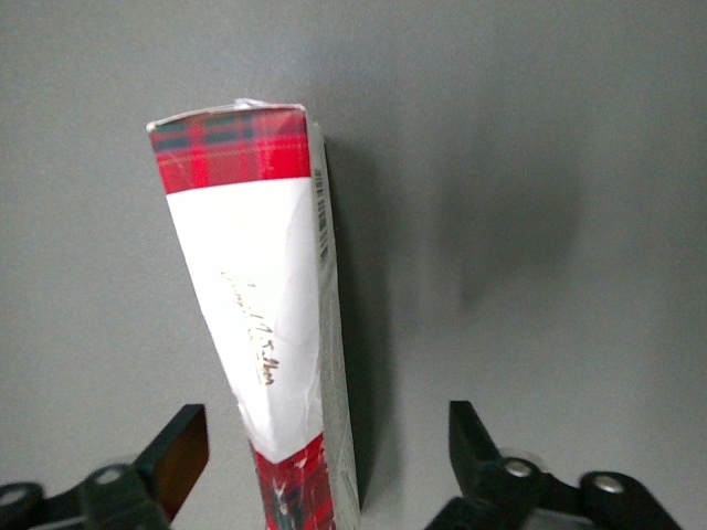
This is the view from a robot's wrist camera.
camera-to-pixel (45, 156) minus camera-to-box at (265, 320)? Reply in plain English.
3.8 inches more distance.
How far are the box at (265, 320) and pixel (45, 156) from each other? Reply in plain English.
7.0 inches
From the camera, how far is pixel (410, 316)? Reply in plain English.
It's roughly 9.1 inches from the lens.
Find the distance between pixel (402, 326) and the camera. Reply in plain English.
It's roughly 9.1 inches from the lens.
